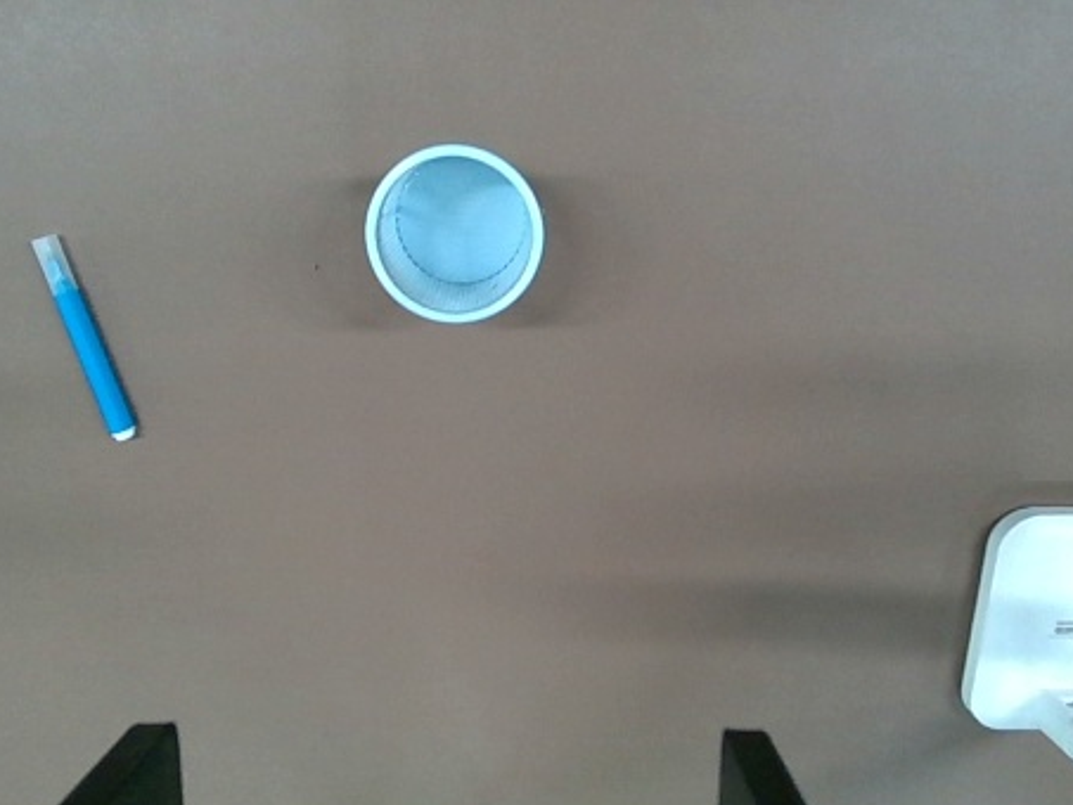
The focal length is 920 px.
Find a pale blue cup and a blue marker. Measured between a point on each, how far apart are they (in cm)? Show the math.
Pale blue cup: pixel (458, 233), depth ≈ 55.6 cm
Blue marker: pixel (86, 337), depth ≈ 56.5 cm
Offset in the image plane ≈ 23.9 cm
Depth offset = 56.5 - 55.6 = 0.9 cm
Distance = √(offset in the image plane² + depth offset²) = √(23.9² + 0.9²) = 23.9 cm
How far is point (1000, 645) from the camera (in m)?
0.629
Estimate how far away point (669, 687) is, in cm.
65.4
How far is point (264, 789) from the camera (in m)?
0.671
